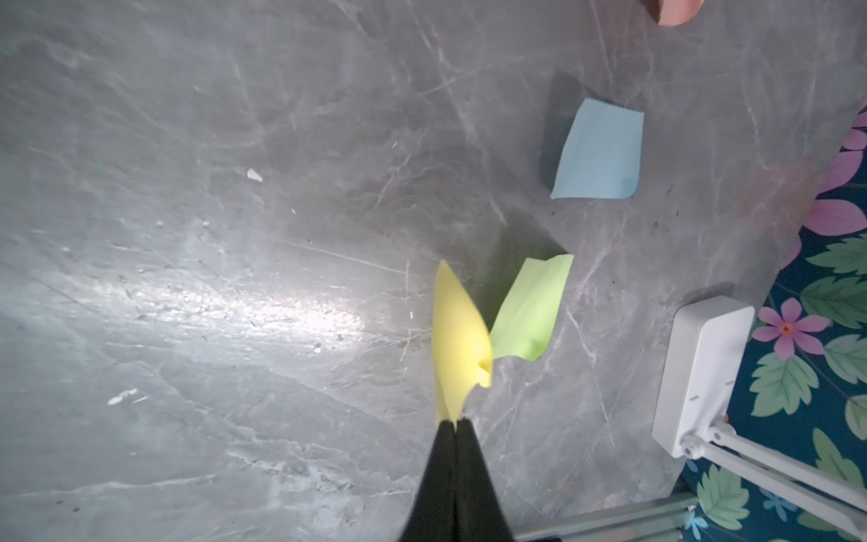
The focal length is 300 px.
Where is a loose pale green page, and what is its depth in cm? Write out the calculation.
Position in the image: (533, 309)
Endpoints: (514, 356), (542, 259)
Size in pixels = sqrt((542 - 514)**2 + (356 - 259)**2) = 101 px
True size ~ 6.4 cm
Depth = focal length * true size / size in pixels = 300 * 6.4 / 101 = 19.0 cm
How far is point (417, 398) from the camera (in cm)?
19.7
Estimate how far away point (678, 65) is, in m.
0.190
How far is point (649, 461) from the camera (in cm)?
31.6
